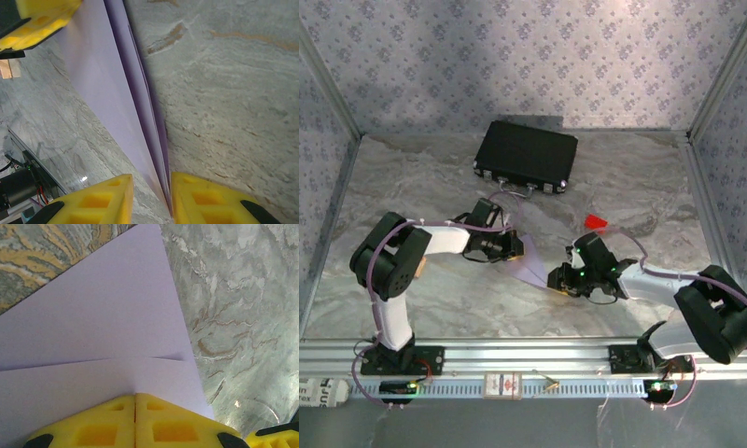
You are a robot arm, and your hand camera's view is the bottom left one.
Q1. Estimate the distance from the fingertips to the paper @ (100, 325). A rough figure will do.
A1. 0.04 metres

